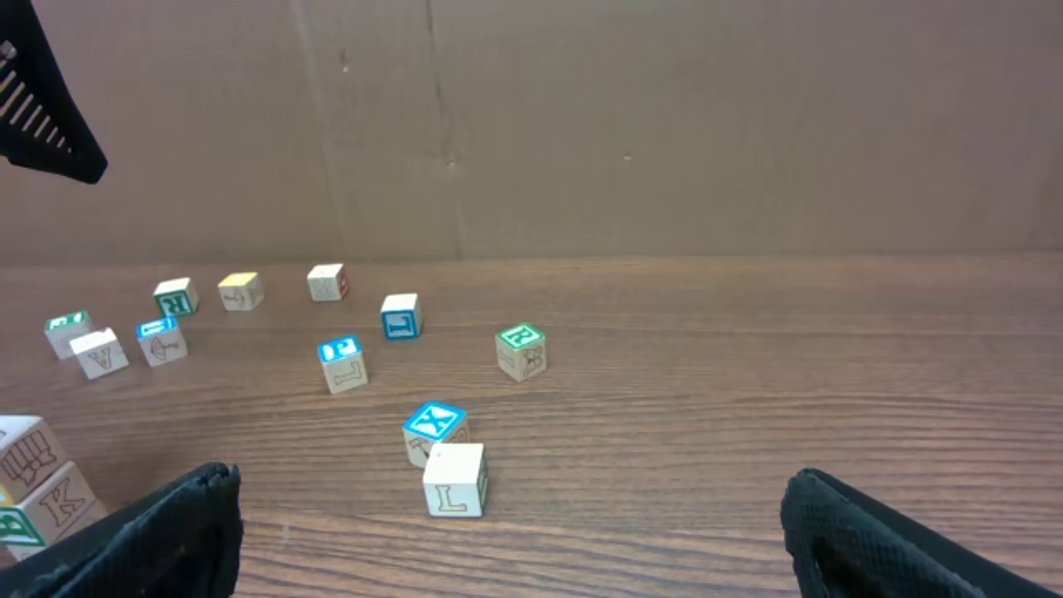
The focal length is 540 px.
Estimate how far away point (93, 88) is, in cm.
61.4
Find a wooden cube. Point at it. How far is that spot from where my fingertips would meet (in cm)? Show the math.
Where the fingertips would meet: pixel (525, 494), depth ≈ 9.5 cm
Wooden cube: pixel (455, 470), depth ≈ 29.9 cm
Ahead = object depth − fingertip depth = 29.9 − 9.5 = 20.4 cm
Right of the fingertips ≈ -3.9 cm
Down from the fingertips ≈ 6.2 cm
Total distance = √(ahead² + right² + down²) = √(20.4² + (-3.9)² + 6.2²) = 21.7 cm
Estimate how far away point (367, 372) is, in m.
0.443
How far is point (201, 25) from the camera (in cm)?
56.3
